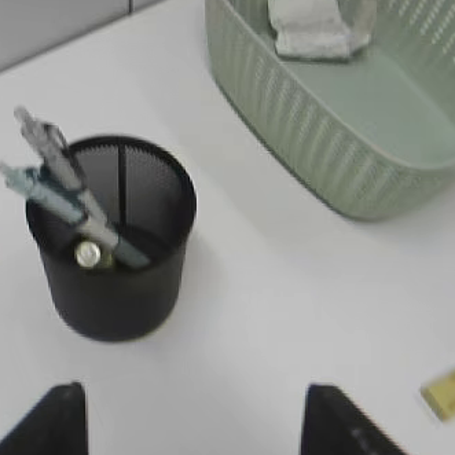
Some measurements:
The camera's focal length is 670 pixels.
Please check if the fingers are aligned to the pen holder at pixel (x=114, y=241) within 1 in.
no
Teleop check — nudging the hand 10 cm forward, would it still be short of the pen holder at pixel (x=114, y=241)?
yes
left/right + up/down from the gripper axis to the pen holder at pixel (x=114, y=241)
1.3 in to the left and 1.4 in down
